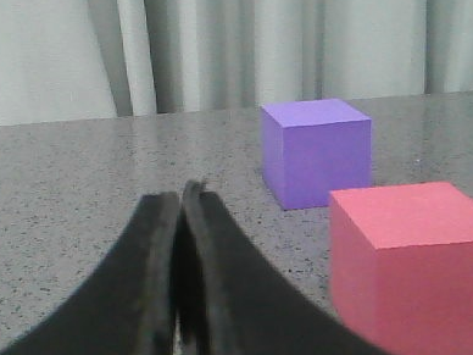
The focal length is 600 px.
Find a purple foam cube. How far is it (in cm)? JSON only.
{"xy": [317, 150], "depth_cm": 39.9}
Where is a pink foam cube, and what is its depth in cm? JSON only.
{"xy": [423, 273], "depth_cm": 23.9}
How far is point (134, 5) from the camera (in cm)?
63.1
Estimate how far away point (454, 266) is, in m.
0.239
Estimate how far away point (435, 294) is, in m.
0.241
